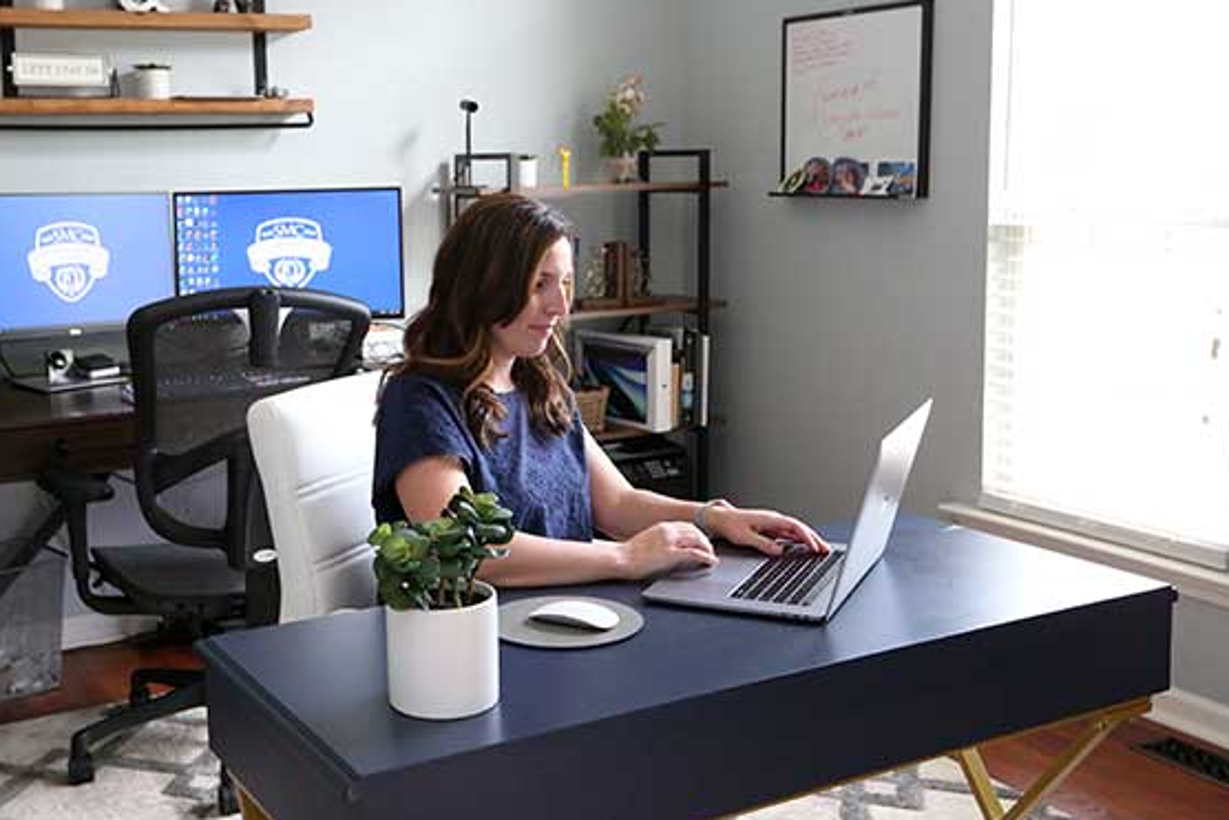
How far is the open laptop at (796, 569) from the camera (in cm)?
174.8
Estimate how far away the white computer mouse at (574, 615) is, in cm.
161.9
